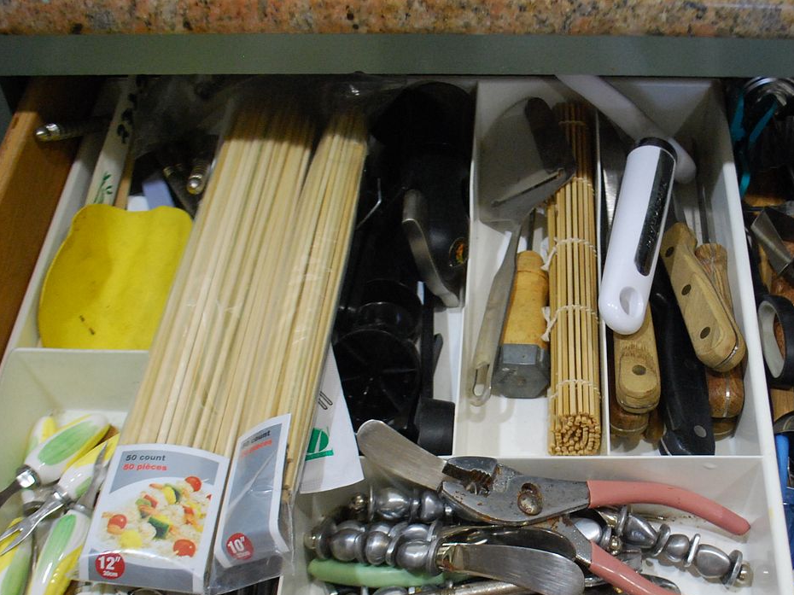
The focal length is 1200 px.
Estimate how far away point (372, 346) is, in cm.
67.2
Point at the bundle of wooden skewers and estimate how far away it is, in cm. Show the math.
Pixel: (253, 294)
Opposite edges: (183, 562), (303, 116)
Apparent span = √((303 - 183)² + (562 - 116)²) = 462 px
Physical span ≈ 25.3 cm
Distance = focal length · physical span / apparent span = 1200 · 25.3 / 462 = 65.7 cm
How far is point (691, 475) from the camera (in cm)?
64.5
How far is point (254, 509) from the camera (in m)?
0.576
